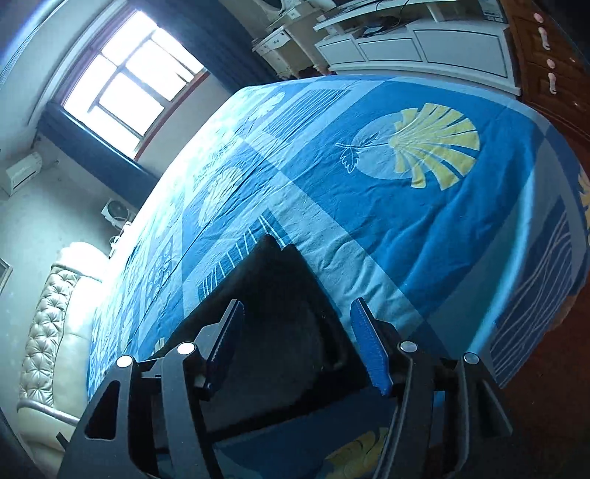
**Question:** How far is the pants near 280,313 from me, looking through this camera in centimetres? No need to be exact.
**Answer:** 18 centimetres

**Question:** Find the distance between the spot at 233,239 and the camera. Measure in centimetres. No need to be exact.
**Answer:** 28 centimetres

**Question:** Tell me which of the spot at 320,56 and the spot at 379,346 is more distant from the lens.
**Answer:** the spot at 320,56

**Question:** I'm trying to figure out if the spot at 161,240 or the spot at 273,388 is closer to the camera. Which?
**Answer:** the spot at 273,388

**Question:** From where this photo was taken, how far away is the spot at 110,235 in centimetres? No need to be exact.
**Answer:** 205 centimetres

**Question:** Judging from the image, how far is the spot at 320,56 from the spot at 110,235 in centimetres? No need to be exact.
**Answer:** 298 centimetres

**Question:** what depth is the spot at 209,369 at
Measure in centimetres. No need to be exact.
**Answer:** 7 centimetres

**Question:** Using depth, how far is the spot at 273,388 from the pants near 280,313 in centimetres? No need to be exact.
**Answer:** 6 centimetres

